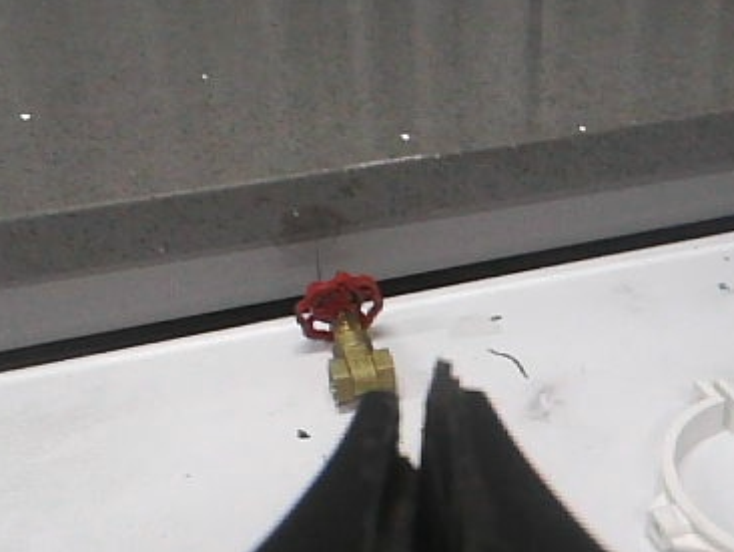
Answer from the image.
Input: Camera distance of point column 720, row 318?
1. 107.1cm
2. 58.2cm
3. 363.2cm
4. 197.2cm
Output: 2. 58.2cm
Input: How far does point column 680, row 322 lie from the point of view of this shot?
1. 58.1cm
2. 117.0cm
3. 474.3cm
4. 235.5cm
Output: 1. 58.1cm
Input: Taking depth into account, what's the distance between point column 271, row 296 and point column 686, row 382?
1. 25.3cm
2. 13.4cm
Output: 1. 25.3cm
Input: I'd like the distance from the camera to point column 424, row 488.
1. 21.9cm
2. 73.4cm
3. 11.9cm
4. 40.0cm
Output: 3. 11.9cm
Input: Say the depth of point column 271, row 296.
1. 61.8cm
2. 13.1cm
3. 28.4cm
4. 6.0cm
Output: 1. 61.8cm
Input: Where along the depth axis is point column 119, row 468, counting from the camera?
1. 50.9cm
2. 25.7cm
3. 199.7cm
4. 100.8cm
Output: 1. 50.9cm
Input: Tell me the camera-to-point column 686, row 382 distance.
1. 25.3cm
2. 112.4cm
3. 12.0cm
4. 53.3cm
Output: 4. 53.3cm
